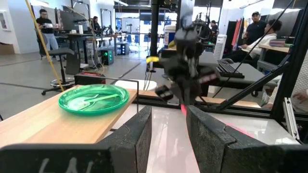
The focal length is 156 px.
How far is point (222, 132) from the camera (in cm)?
6.6
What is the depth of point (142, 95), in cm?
76.3
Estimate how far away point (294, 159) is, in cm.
3.5
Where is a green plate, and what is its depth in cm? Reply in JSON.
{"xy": [94, 98], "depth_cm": 38.0}
